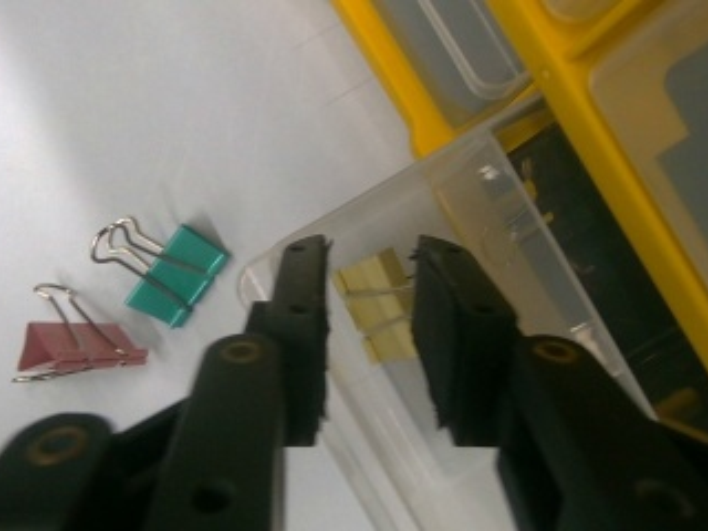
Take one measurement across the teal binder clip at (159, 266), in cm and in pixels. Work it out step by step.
Real size ~ 5.7 cm
Edge pixels: (105, 229), (202, 295)
Size in the image = sqrt((202 - 105)**2 + (295 - 229)**2) = 117 px
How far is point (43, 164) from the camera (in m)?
0.226
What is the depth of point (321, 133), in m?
0.229
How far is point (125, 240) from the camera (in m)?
0.226
